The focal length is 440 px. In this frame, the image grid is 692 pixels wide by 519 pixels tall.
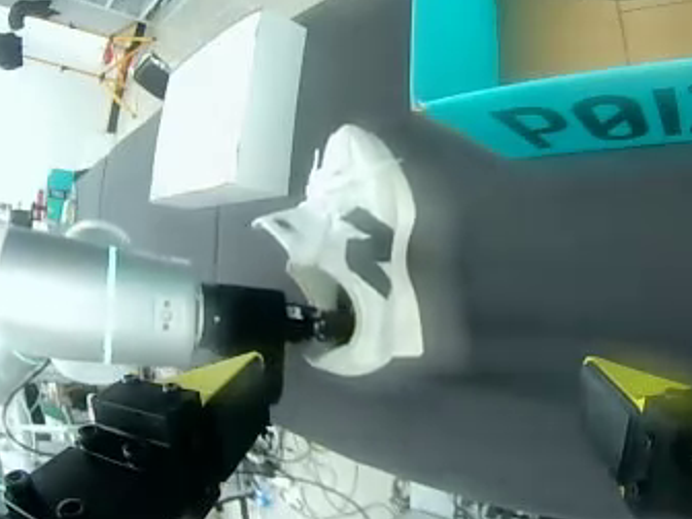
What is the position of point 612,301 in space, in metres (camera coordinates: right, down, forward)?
(0.231, 0.043, 0.331)

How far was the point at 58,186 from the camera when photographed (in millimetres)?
2518

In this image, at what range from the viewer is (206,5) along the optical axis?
308.1cm

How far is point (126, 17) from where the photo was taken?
13.438 feet

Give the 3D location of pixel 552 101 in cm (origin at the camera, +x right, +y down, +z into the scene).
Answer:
(13.4, -10.3, 24.9)

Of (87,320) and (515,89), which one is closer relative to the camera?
(515,89)

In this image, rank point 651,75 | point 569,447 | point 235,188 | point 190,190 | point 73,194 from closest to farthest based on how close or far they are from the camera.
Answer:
point 651,75 < point 569,447 < point 235,188 < point 190,190 < point 73,194

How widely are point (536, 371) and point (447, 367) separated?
0.102 meters

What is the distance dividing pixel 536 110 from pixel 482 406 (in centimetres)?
30.3

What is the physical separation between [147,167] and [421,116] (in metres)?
1.002

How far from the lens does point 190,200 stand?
31.51 inches

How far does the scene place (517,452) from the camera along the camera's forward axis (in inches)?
15.44

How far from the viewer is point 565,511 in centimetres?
35.1

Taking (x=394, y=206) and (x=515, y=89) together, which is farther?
(x=394, y=206)

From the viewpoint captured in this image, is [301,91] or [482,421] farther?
[301,91]

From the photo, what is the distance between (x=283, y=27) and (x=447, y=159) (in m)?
0.383

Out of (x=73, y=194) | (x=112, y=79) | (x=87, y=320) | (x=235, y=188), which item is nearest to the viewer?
(x=87, y=320)

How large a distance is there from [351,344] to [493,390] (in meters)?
0.153

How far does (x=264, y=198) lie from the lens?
70.7 centimetres

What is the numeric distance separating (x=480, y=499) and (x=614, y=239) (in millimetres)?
318

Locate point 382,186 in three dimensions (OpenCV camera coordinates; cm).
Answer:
(3.9, -8.0, 47.1)

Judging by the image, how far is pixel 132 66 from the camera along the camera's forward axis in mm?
4222

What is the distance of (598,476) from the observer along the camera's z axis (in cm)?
33.0
